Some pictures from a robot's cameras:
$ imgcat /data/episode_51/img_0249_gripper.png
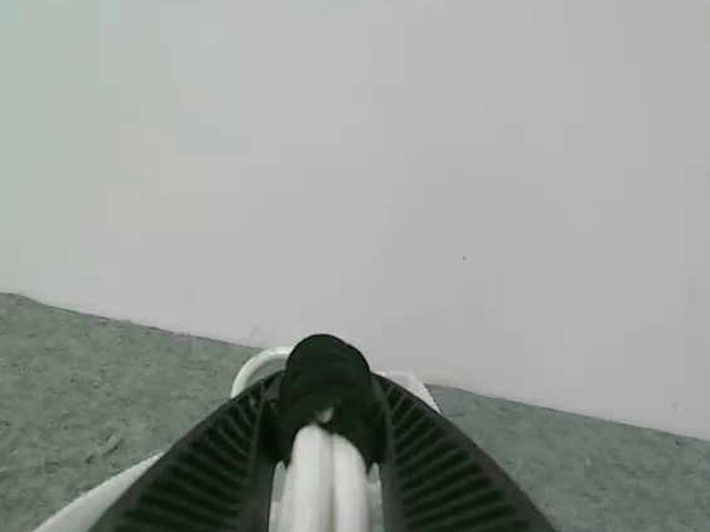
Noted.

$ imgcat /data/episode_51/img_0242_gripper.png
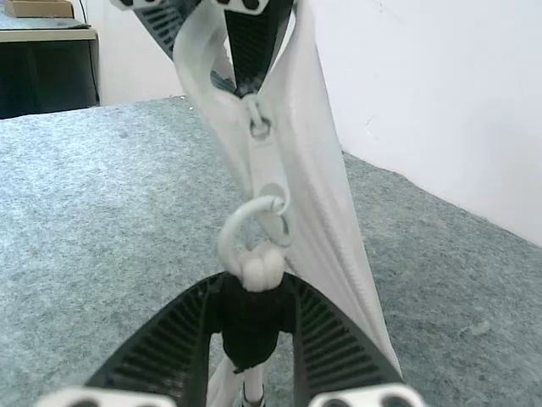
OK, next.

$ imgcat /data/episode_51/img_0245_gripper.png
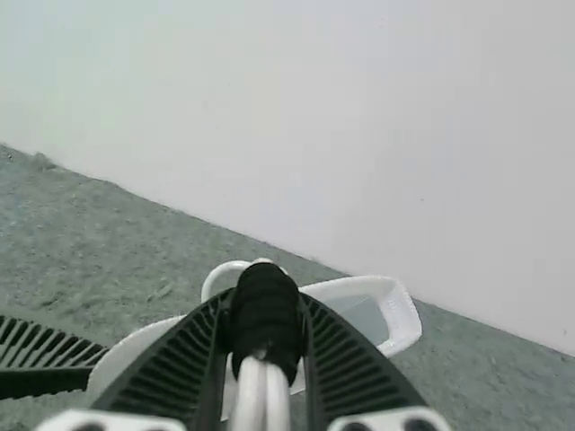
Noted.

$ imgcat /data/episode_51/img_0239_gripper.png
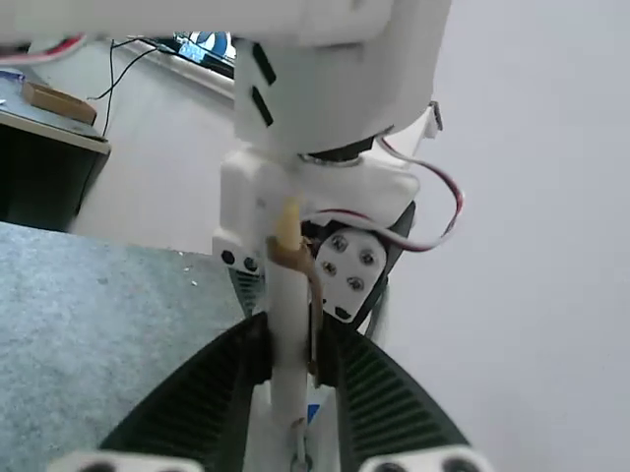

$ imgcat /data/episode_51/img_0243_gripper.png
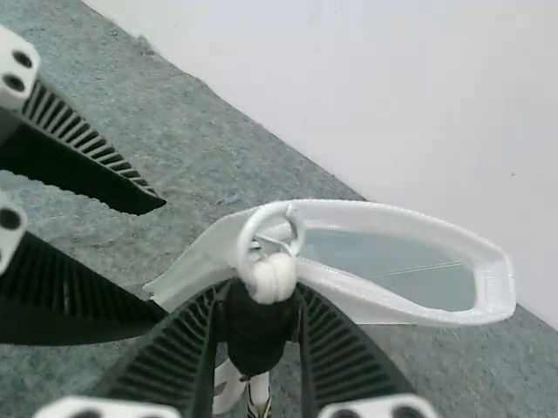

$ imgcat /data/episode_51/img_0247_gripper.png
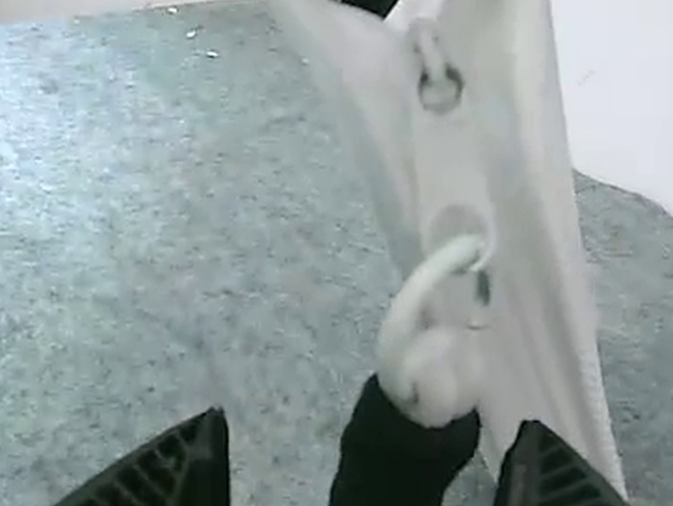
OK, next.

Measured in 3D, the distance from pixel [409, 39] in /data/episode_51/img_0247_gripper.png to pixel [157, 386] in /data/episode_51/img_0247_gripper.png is 20.7 cm.
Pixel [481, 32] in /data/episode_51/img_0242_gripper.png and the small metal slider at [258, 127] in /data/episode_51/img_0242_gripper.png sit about 34.0 cm from each other.
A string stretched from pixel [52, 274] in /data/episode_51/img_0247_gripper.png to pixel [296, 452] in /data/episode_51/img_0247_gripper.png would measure 13.3 cm.
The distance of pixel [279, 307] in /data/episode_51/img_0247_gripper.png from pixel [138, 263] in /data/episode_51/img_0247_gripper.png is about 6.5 cm.
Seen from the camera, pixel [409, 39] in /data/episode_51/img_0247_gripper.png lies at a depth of 11.8 cm.
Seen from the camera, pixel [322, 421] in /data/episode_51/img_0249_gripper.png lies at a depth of 11.0 cm.
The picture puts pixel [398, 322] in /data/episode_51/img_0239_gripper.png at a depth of 49.4 cm.
